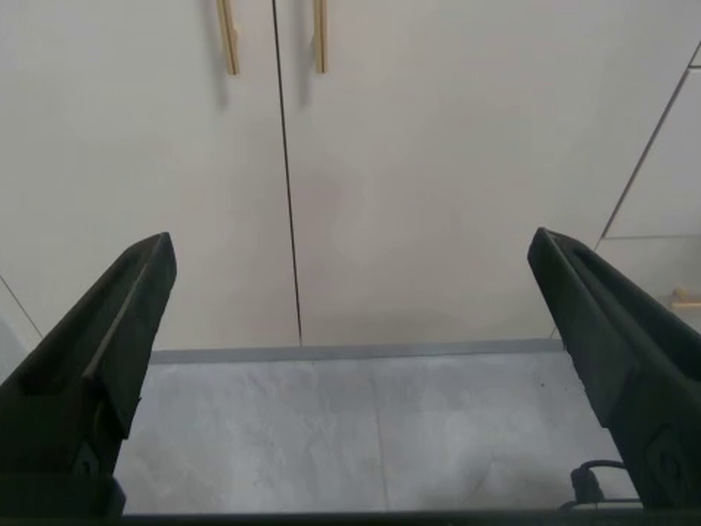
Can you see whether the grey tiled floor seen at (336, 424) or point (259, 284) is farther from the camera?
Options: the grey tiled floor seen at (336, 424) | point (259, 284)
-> the grey tiled floor seen at (336, 424)
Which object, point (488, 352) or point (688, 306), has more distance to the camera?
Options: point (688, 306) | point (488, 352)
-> point (488, 352)
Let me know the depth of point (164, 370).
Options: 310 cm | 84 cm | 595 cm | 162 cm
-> 84 cm
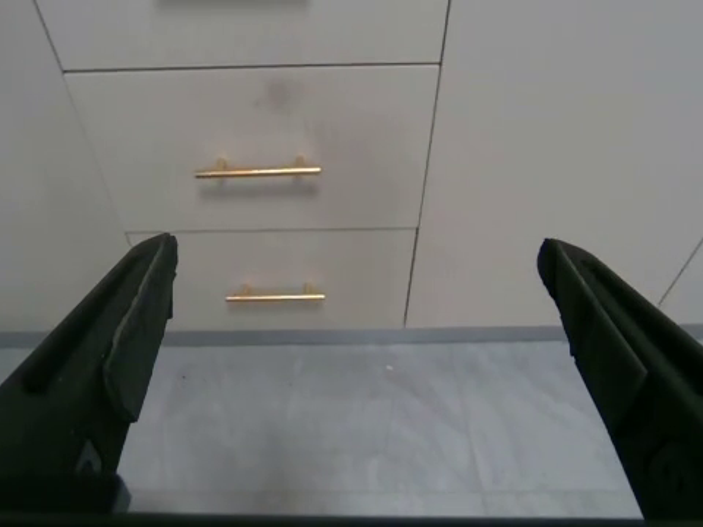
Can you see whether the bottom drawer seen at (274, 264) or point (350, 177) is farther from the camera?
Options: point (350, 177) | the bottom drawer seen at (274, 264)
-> the bottom drawer seen at (274, 264)
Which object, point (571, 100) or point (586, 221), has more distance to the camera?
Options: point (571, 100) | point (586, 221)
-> point (586, 221)
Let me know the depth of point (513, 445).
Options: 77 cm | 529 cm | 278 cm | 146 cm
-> 77 cm
